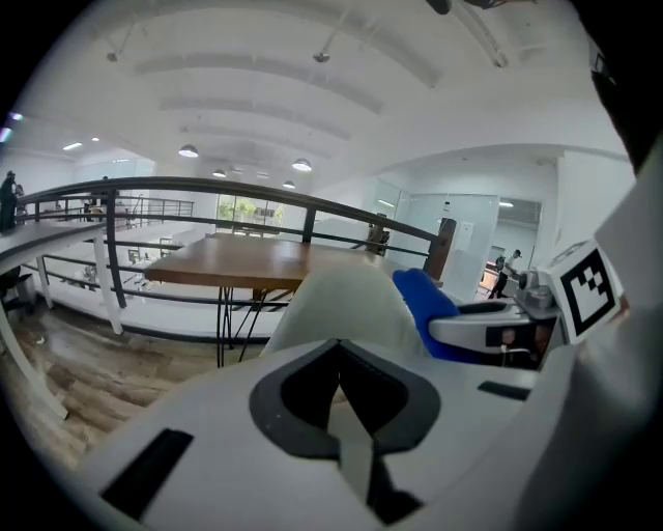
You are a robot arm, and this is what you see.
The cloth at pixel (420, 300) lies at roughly 0.15 m from the camera.
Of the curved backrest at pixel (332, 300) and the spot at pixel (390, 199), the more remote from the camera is the spot at pixel (390, 199).
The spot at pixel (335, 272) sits 0.35 m from the camera.
